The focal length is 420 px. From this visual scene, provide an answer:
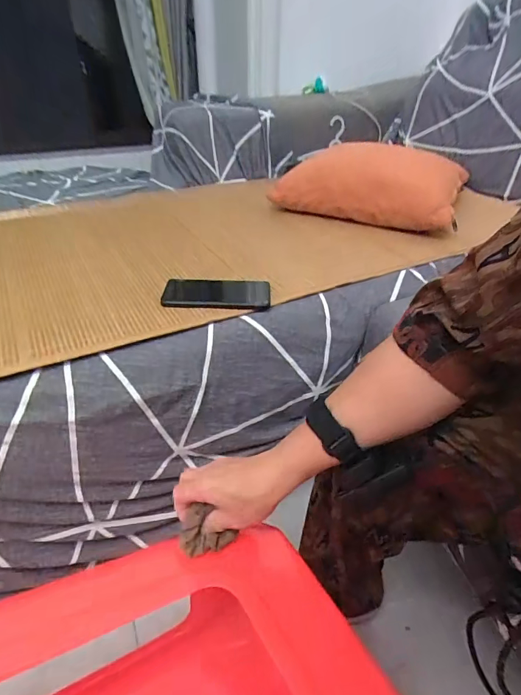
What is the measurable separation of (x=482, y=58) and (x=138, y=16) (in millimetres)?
1769

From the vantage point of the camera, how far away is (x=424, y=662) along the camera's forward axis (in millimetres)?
626

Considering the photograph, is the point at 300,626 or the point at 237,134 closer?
the point at 300,626

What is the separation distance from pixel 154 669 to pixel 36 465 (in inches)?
13.25

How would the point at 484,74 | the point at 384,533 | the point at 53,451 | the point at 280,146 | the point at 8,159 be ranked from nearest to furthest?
the point at 384,533, the point at 53,451, the point at 484,74, the point at 280,146, the point at 8,159

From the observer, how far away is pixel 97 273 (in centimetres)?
68.4

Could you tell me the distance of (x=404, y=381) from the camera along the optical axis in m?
0.337

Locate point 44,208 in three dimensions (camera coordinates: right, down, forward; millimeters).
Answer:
(-479, -309, 923)

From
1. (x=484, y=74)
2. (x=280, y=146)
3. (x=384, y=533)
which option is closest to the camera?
(x=384, y=533)

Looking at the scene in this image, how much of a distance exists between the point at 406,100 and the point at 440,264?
0.730 metres

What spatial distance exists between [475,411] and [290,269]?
568 millimetres

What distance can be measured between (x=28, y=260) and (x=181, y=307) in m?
0.308

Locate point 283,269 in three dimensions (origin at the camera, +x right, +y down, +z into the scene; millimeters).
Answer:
(48, -163, 875)

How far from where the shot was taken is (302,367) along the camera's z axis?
638 millimetres

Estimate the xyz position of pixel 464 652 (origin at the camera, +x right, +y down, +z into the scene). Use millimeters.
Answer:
(310, 462, 631)

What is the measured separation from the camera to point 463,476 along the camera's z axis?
0.390m

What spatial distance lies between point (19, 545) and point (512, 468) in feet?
2.010

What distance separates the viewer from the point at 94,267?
69.6 cm

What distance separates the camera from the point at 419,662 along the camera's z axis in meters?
0.626

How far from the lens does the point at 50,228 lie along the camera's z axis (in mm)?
840

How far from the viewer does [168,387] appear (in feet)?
1.825

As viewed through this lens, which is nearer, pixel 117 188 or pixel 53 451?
pixel 53 451

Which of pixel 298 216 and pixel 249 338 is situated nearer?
pixel 249 338
